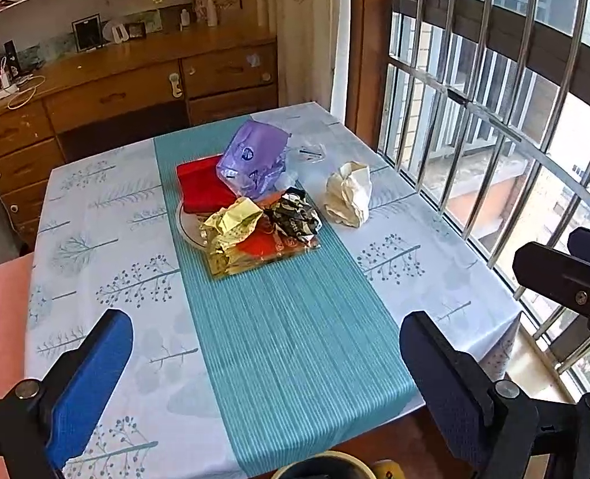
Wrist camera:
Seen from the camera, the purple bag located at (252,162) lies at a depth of 617 millimeters.
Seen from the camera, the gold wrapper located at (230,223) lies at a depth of 510 millimeters.
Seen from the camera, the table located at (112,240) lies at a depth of 553 millimeters.
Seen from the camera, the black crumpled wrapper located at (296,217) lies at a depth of 515 millimeters.
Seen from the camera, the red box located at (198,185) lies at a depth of 606 millimeters.
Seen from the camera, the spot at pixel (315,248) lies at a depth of 553 millimeters.
